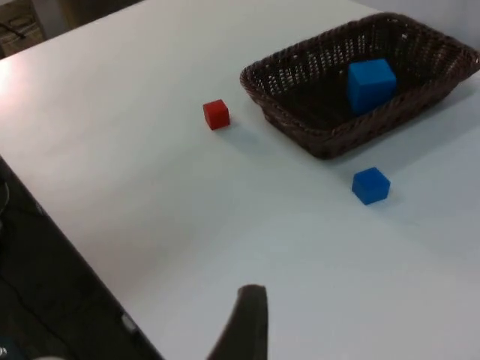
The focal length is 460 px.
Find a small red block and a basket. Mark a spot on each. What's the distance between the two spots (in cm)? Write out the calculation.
Small red block: pixel (215, 110), depth ≈ 64.0 cm
Basket: pixel (297, 84), depth ≈ 68.2 cm
Difference across the image ≈ 12.8 cm
Depth difference = 68.2 − 64.0 = 4.2 cm
Total distance = √(difference across the image² + depth difference²) = √(12.8² + 4.2²) = 13.5 cm
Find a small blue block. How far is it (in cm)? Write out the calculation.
Location: (370, 187)
Edges: (353, 192), (388, 179)
Span in pixels = √((388 − 353)² + (192 − 179)²) = 37 px
Real span ≈ 4.2 cm
Distance = focal length × real span / span in pixels = 460 × 4.2 / 37 = 52.2 cm
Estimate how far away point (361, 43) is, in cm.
70.9
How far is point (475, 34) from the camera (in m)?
0.74
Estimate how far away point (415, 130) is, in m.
0.62
